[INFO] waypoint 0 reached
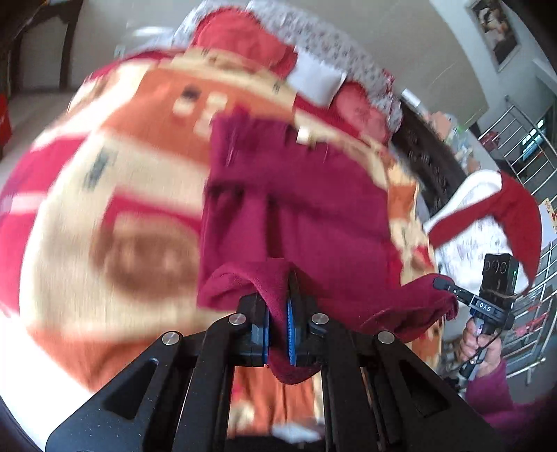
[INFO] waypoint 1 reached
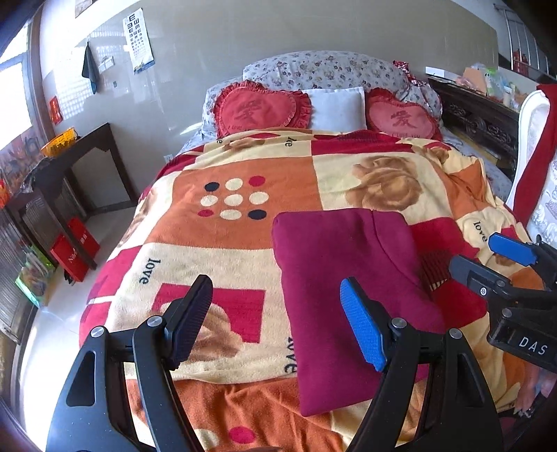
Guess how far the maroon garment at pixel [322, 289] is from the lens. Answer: 21.7cm
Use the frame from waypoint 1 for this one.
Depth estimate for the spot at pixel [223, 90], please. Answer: 88.8cm
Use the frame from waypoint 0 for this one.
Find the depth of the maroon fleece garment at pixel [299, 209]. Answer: 33.2cm
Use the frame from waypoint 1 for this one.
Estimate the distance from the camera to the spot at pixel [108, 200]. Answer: 164.1cm
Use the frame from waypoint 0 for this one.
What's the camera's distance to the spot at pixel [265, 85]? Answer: 43.9cm
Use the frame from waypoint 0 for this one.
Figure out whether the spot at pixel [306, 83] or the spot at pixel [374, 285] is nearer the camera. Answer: the spot at pixel [374, 285]
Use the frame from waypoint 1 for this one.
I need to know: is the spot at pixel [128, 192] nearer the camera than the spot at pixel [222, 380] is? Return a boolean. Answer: false
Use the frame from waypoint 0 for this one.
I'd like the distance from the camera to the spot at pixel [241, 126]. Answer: 32.9cm
